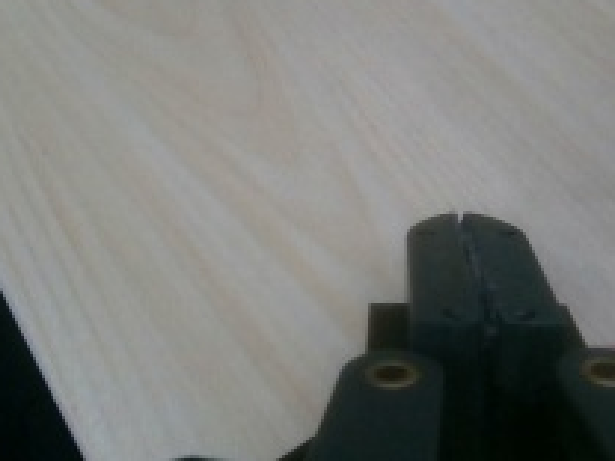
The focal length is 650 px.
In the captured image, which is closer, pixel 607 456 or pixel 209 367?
pixel 607 456

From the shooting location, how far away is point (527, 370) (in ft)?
0.240

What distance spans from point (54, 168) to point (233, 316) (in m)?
0.057

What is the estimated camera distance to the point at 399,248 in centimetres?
12.6

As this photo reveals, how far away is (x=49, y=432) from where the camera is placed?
0.251 m

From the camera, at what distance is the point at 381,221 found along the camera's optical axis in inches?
5.09

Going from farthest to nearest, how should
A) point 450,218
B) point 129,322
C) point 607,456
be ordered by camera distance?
point 129,322, point 450,218, point 607,456

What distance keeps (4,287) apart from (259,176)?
0.058m

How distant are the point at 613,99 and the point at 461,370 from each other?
0.266 ft

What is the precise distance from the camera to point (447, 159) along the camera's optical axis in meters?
0.131

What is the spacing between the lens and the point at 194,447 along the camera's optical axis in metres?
0.123

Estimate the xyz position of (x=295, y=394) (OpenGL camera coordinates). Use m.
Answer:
(-0.002, -0.030, -0.121)

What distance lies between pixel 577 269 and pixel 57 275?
0.106m

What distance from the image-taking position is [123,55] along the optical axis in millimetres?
161

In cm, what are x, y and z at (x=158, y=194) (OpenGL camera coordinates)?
(-3.1, 0.8, -14.4)

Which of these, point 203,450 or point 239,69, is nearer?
point 203,450

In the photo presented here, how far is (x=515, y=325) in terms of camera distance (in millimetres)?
73

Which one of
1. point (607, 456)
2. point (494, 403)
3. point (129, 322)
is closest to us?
point (607, 456)

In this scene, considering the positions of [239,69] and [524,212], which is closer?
[524,212]

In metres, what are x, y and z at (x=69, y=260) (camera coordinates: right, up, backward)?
(-0.049, -0.006, -0.144)

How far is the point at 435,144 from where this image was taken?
0.435 ft

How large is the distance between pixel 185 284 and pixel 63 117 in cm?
5.4

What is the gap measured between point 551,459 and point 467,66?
91 millimetres
